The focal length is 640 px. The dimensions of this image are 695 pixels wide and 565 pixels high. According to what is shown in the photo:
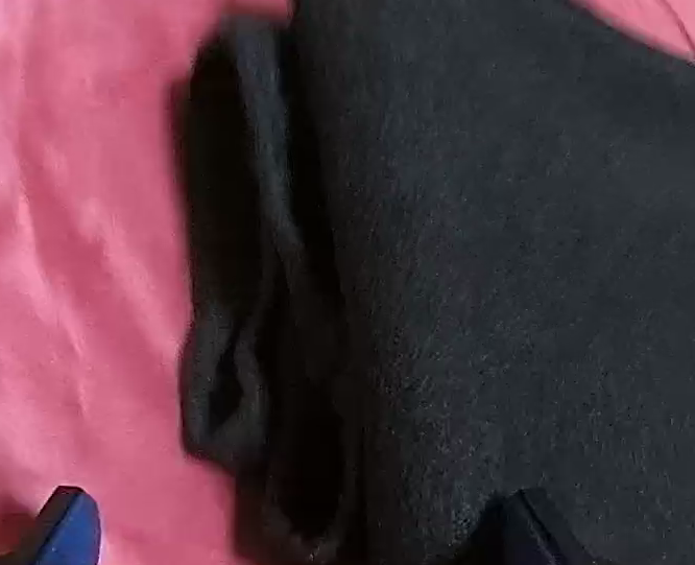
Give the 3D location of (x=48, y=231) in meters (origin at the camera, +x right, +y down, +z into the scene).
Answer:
(-0.092, -0.017, 0.183)

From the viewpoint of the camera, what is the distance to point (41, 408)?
161 mm

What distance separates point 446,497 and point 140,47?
19.5 centimetres

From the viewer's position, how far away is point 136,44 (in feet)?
0.740

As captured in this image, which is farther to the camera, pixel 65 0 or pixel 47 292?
pixel 65 0

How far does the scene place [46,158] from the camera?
19.2 centimetres

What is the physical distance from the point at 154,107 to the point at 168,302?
0.076m

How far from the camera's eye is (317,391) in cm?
17.0

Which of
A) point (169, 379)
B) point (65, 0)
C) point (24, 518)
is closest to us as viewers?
point (24, 518)

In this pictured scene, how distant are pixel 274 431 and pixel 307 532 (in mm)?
30

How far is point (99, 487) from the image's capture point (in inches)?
6.29

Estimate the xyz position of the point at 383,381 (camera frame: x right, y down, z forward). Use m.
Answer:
(0.008, 0.022, 0.141)

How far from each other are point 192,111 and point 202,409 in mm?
109

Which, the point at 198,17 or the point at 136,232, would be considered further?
the point at 198,17

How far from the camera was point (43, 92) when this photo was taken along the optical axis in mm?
201

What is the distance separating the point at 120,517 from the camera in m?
0.159

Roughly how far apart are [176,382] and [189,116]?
0.098 m

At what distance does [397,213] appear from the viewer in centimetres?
15.5

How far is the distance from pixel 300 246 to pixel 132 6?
0.140 m

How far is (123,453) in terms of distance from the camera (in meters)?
0.167

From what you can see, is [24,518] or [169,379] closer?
[24,518]

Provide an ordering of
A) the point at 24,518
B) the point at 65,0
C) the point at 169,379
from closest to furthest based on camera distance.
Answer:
the point at 24,518
the point at 169,379
the point at 65,0

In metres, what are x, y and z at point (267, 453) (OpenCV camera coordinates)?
(-0.022, 0.048, 0.176)
